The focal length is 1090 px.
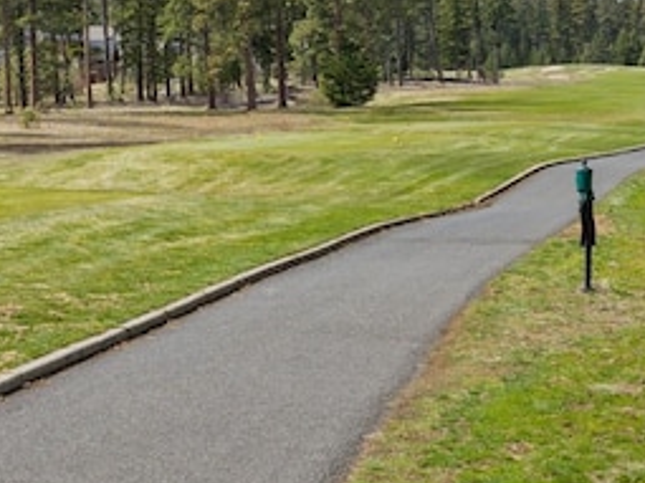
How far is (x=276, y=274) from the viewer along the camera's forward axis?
16338mm

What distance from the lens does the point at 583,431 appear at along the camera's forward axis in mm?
8687

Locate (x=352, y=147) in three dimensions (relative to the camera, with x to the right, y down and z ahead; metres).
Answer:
(1.03, -3.12, 35.96)

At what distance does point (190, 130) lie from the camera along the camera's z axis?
179ft

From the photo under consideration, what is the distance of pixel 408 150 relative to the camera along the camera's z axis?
117 feet

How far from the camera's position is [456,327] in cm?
1285

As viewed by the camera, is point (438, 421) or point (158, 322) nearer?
point (438, 421)

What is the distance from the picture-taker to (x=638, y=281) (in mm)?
14975

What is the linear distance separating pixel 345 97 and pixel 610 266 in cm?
4792

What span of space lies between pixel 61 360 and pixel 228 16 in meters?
50.1

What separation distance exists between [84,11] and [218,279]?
61.1 m

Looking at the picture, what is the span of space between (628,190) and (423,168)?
7340 millimetres

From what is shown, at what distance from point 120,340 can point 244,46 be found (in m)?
50.4

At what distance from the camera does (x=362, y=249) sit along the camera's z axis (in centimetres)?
1855

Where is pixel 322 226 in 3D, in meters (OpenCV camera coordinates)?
(0.01, -0.30, 20.83)

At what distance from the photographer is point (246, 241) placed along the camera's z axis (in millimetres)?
19096

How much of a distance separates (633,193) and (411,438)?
17780mm

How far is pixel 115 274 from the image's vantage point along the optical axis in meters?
15.9

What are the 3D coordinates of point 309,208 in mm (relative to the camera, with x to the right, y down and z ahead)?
(-263, -738, 24057)
